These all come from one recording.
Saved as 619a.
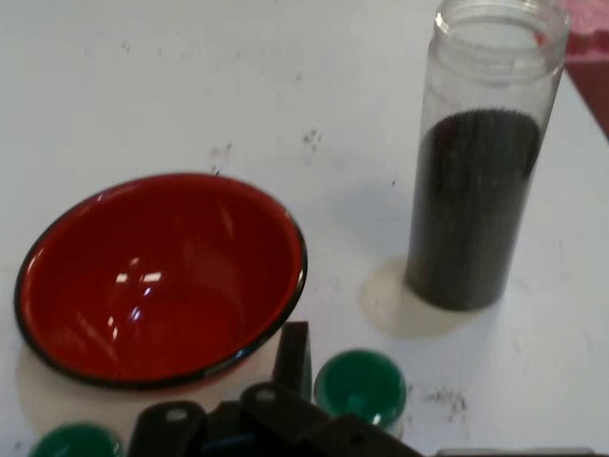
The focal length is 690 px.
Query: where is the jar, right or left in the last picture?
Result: Right.
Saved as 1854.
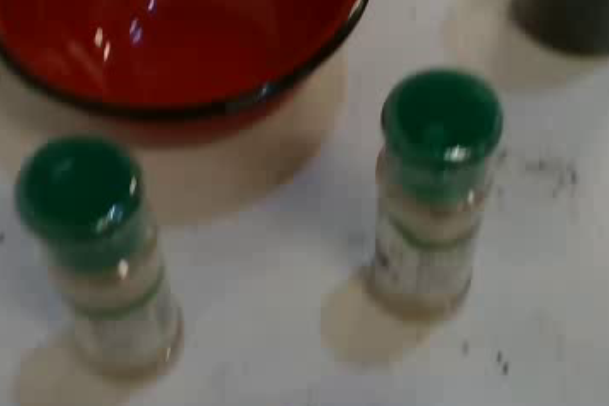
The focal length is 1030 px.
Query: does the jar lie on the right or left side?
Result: Left.
